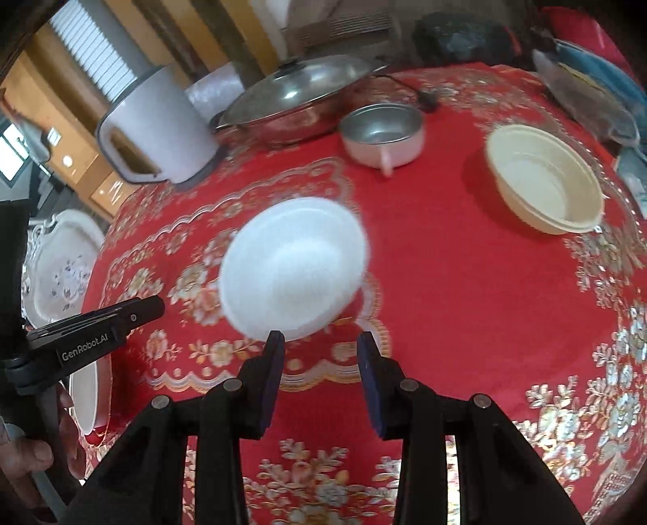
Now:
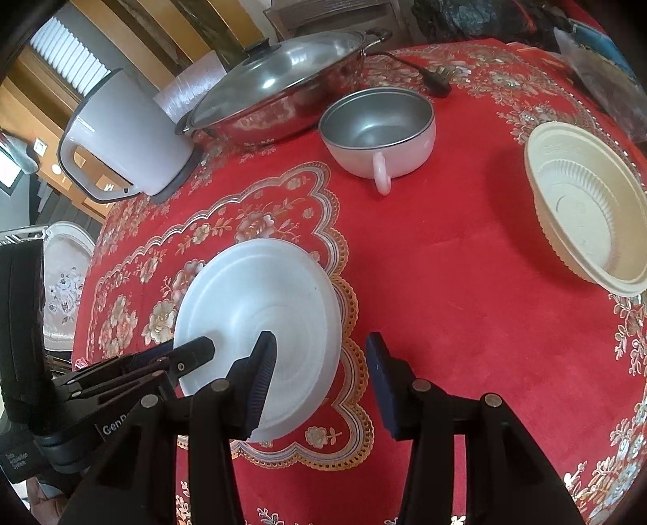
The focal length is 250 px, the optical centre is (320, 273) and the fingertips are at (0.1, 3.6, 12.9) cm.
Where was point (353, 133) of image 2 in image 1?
[365, 134]
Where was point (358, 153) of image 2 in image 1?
[369, 147]
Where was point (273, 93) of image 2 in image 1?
[302, 103]
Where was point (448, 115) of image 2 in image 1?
[435, 125]
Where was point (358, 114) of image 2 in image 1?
[368, 121]
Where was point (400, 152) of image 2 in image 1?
[399, 147]
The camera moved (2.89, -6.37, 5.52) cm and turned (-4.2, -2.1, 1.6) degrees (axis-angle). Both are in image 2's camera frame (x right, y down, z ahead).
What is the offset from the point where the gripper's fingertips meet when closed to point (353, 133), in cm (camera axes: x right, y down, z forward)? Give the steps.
Same point in image 1: (365, 134)
Lens distortion: too large to triangulate
Depth by eye: about 22.1 cm
Right of the camera: about 3.3 cm
Down from the camera: about -14.0 cm
Offset = (right, down, depth) - fingertips = (3.3, -14.0, 22.1) - (0.1, 3.6, 12.9) = (3.2, -17.6, 9.2) cm
Between the fingers? no
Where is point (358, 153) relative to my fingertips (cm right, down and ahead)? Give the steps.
Same point in image 1: (369, 147)
Lens distortion: too large to triangulate
Depth by eye: about 16.8 cm
Right of the camera: about 2.7 cm
Down from the camera: about -8.9 cm
Offset = (right, down, depth) - fingertips = (2.7, -8.9, 16.8) - (0.1, 3.6, 12.9) = (2.6, -12.5, 3.9) cm
Between the fingers? no
